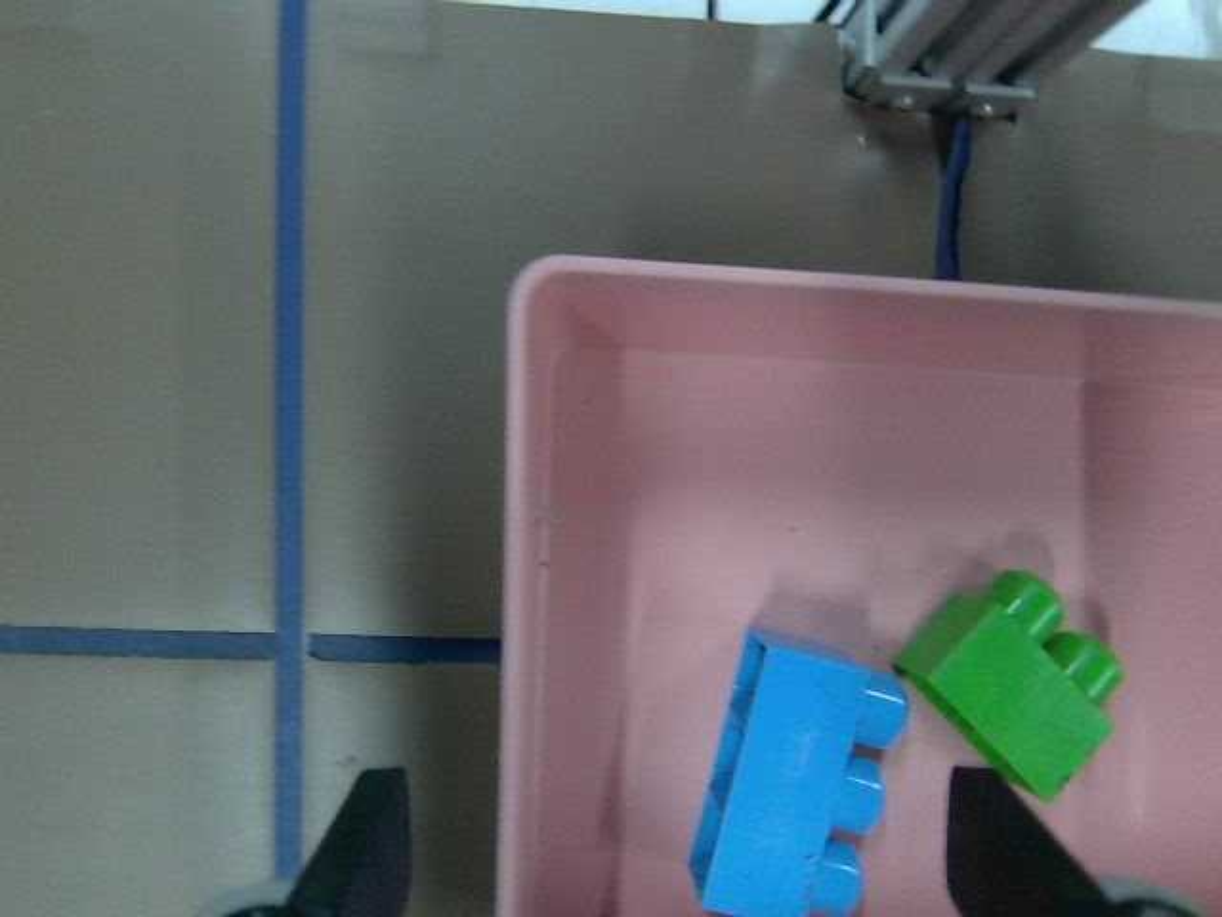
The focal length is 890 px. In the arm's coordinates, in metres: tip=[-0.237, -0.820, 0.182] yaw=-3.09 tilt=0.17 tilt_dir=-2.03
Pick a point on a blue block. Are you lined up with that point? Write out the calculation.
Blue block: at (791, 784)
Where the gripper would land: (616, 629)
Gap right in the picture ≈ 0.057 m
Gap up in the picture ≈ -0.050 m
Picture right, in the arm's axes = (cos(yaw), sin(yaw)) = (cos(-3.09), sin(-3.09)) = (-0.999, -0.052)
Picture up, in the arm's axes = (-sin(yaw), cos(yaw)) = (0.052, -0.999)
Move = gap right · picture right + gap up · picture up = 0.057 · (-0.999, -0.052) + (-0.050) · (0.052, -0.999) = (-0.060, 0.047) m
Target = tip + move = (-0.237, -0.820) + (-0.060, 0.047) = (-0.297, -0.773) m
Length of the move = √((-0.060)² + 0.047²) = 0.076 m
Lined up (within 0.02 m)? 0.076 ≥ 0.02, so no
